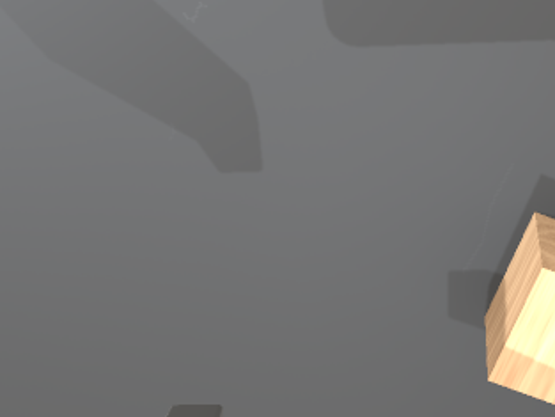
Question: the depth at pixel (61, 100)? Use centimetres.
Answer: 25.3 cm

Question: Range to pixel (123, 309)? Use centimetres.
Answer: 26.9 cm

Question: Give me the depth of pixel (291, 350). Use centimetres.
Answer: 26.8 cm

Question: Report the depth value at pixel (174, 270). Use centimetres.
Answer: 26.4 cm

